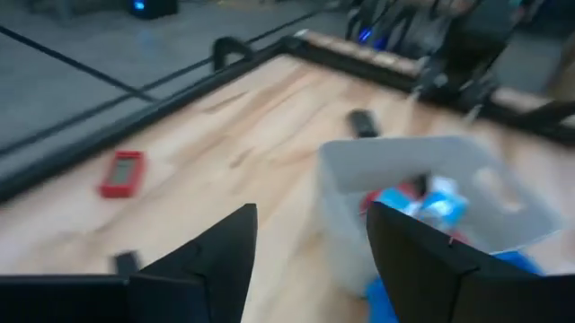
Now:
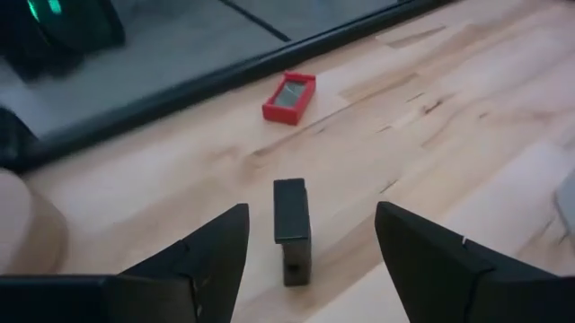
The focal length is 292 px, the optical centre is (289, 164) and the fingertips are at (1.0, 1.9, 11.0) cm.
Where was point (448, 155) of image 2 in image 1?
[250, 196]
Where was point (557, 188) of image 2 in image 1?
[314, 203]
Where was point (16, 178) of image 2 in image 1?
out of view
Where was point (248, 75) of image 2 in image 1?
[77, 158]
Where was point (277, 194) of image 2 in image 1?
[116, 267]
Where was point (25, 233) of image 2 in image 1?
out of view
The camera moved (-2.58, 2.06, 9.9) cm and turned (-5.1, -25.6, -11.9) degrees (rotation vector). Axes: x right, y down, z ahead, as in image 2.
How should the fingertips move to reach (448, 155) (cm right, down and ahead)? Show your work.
In image 1: (250, 196)
Lens distortion: small
Without the rotation = (250, 196) rotated by (5.1, 25.6, 11.9) degrees = (379, 175)
Parallax in x = 379 - 448 = -69 px
Pixels from centre = 379 - 289 = 90 px
Depth = (focal length * move right - pixels from centre * move ahead) / parallax = (292 * (-2.58) - 90 * 9.9) / (-69) = (-753.36 - 891) / (-69) = -1644.36 / (-69) = 23.8 cm
Right of the camera = (x - centre x) * depth / focal length = (448 - 289) * 23.8 / 292 = 13.0 cm
Down from the camera = (y - centre y) * depth / focal length = (155 - 164) * 23.8 / 292 = -0.7 cm
Offset = (right, down, depth) - fingertips = (13.0, -0.7, 23.8) - (1.0, 1.9, 11.0) = (12.0, -2.6, 12.8) cm
Between the fingers? no
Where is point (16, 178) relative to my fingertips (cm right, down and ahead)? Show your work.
In image 1: out of view, so can't triangulate
Depth ~ 20.4 cm
Right of the camera ~ -19.3 cm
Down from the camera ~ 1.0 cm
Offset = (right, down, depth) - fingertips = (-19.3, 1.0, 20.4) - (1.0, 1.9, 11.0) = (-20.3, -0.9, 9.4) cm
Between the fingers? no
